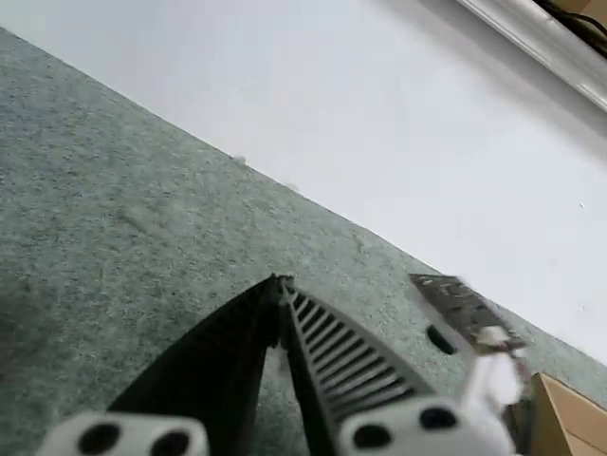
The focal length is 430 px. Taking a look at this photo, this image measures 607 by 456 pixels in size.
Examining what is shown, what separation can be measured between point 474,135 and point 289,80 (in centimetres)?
19.9

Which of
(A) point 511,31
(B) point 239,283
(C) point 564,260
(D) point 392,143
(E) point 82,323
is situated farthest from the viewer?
(C) point 564,260

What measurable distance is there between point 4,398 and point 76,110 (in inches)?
10.60

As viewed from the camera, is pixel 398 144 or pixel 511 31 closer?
pixel 511 31

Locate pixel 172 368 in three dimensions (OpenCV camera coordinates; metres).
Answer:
(-0.028, 0.030, 0.092)

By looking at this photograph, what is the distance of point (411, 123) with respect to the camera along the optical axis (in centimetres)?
44.3

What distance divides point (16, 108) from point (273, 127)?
0.737 ft

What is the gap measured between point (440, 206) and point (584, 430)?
253 millimetres

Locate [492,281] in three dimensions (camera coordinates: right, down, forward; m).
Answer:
(0.236, 0.066, 0.536)

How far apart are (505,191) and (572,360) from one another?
248mm

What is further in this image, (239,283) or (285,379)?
(239,283)

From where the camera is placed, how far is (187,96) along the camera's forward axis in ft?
1.433

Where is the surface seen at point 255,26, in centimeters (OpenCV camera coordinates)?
(-4.5, -19.0, 40.4)

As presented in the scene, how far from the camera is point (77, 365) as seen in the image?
0.208 metres

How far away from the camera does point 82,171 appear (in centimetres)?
31.8

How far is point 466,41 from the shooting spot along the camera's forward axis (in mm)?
403

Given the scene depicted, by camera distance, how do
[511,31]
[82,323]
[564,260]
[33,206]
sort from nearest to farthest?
[82,323]
[33,206]
[511,31]
[564,260]

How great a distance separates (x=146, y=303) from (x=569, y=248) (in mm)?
479

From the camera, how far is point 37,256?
0.797ft

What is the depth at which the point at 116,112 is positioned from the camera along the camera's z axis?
15.96 inches

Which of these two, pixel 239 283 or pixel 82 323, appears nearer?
pixel 82 323

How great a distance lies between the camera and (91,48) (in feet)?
1.373

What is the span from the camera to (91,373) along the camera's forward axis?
0.686 feet
